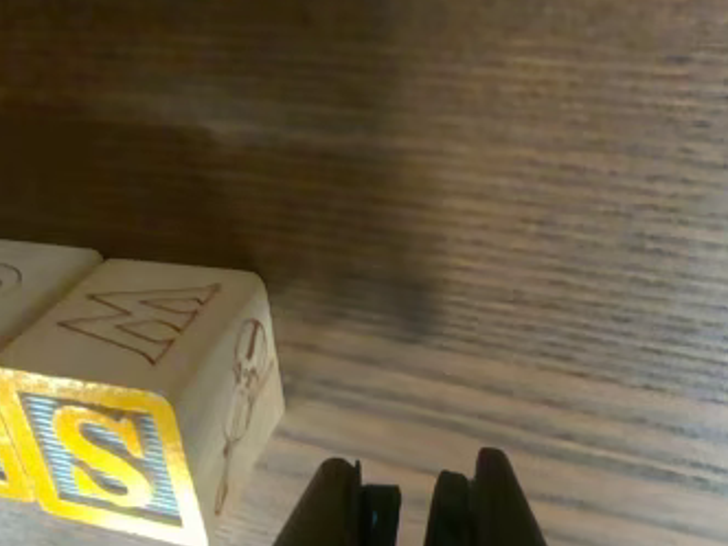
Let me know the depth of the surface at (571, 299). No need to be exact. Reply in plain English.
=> 103 millimeters, roughly.
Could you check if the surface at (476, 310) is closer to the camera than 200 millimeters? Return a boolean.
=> true
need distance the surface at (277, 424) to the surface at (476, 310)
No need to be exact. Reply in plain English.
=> I'd say 48 millimeters.
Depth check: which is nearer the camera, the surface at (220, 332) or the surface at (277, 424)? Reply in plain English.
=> The surface at (220, 332), it seems.
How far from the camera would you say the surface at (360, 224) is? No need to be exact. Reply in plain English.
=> That's 107 millimeters.
